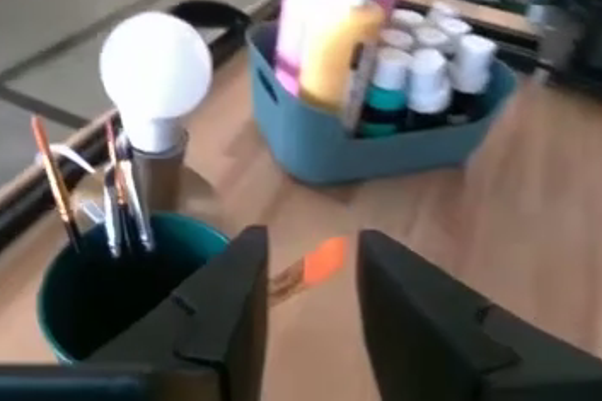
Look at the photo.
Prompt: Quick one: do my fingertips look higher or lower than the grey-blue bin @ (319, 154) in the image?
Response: The fingertips are lower in the image.

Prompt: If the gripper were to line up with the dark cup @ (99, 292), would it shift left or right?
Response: That's left.

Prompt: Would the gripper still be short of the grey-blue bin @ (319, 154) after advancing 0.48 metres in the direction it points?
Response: Nope.

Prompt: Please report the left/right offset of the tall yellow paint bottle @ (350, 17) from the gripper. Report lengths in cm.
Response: Probably 4.5 centimetres to the right.

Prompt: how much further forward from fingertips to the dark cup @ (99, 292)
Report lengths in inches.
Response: That'd be 4.2 inches.

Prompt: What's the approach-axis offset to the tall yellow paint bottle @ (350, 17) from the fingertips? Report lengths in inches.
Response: 10.8 inches forward.

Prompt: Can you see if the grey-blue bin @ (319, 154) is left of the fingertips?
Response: Nope.

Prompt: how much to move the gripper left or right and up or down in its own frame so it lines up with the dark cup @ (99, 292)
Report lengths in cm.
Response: In the gripper's frame, pointing the fingers straight at the dark cup @ (99, 292) calls for a shift of 8.1 centimetres to the left and 7.6 centimetres down.

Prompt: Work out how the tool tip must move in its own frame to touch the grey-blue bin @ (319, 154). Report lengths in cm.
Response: Shift 2.9 centimetres to the right, 7.4 centimetres down and 28.7 centimetres forward.

